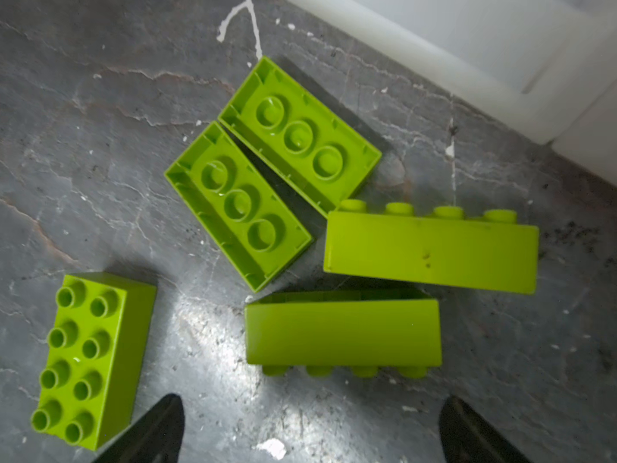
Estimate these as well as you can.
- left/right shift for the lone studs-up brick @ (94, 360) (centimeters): left by 9.1
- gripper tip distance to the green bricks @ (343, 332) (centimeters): 2.5
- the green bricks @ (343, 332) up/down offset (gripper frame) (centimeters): up by 2.1
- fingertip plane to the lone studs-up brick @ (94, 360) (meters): 0.027
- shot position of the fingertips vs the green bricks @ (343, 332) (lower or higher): lower
